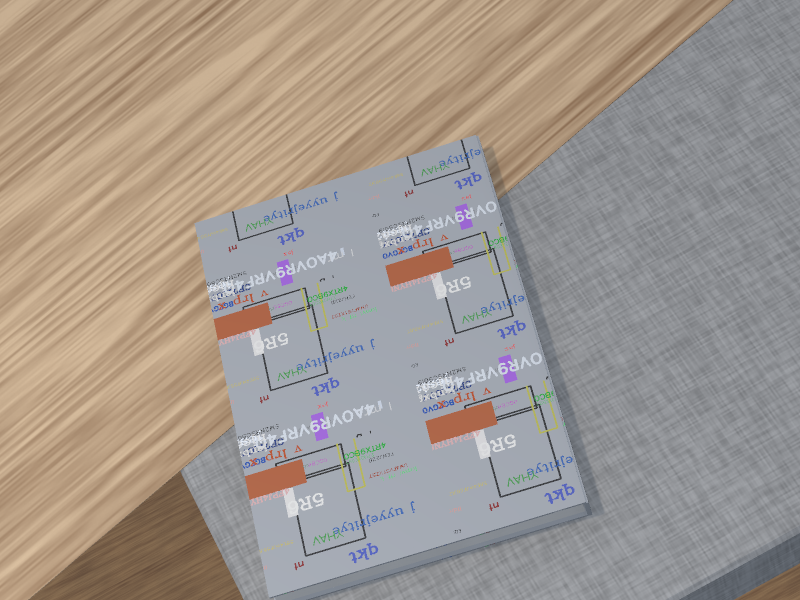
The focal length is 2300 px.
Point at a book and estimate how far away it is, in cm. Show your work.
Pixel: (385, 374)
Endpoints: (233, 415), (534, 324)
Apparent span = sqrt((534 - 233)**2 + (415 - 324)**2) = 314 px
Physical span ~ 14.0 cm
Distance from the camera = focal length * physical span / apparent span = 2300 * 14.0 / 314 = 102.5 cm
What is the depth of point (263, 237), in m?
1.072
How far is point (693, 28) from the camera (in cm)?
109.7
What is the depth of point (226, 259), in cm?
107.0
